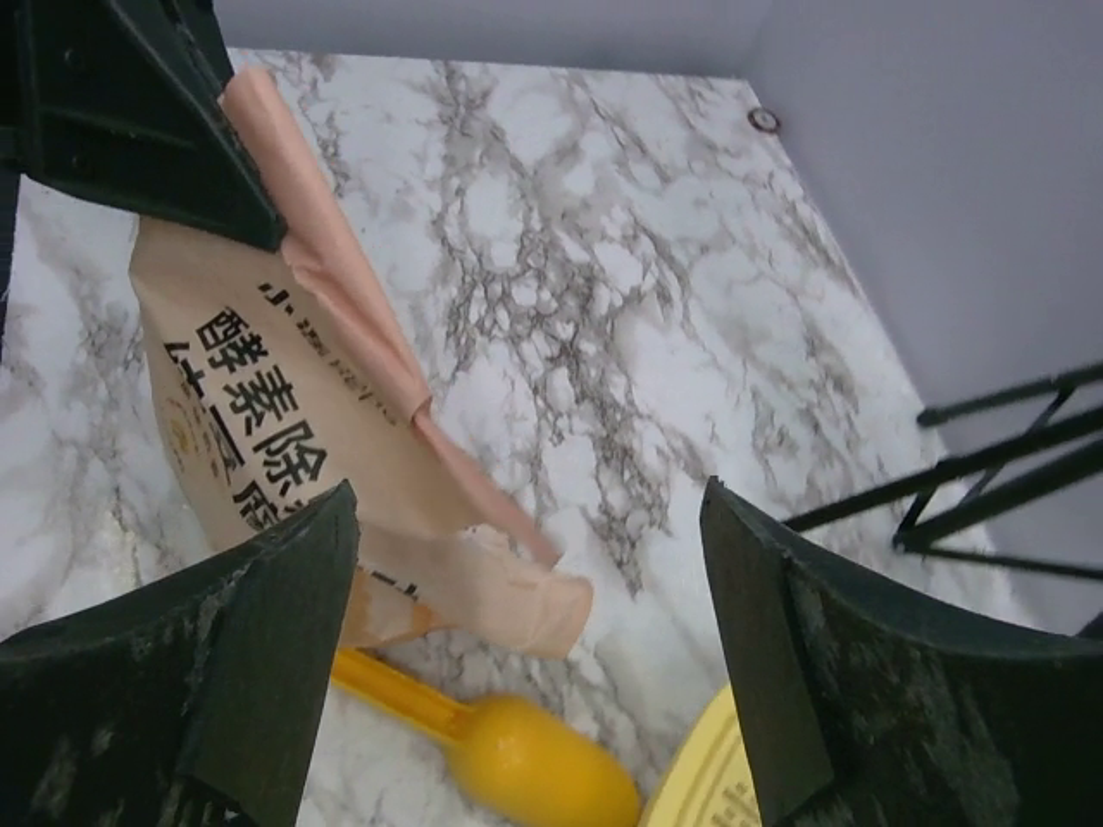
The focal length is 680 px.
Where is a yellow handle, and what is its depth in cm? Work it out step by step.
Location: (357, 672)
Endpoints: (388, 712), (407, 676)
Apparent size = sqrt((407 - 388)**2 + (712 - 676)**2) = 41 px
True size ~ 2.1 cm
Distance from the camera = focal length * true size / apparent size = 680 * 2.1 / 41 = 34.8 cm
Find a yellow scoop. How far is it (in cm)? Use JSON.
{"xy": [519, 762], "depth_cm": 35.7}
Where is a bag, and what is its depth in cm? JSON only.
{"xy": [293, 391], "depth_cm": 25.5}
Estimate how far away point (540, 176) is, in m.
0.627
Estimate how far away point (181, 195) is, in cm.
21.0
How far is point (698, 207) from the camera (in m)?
0.663
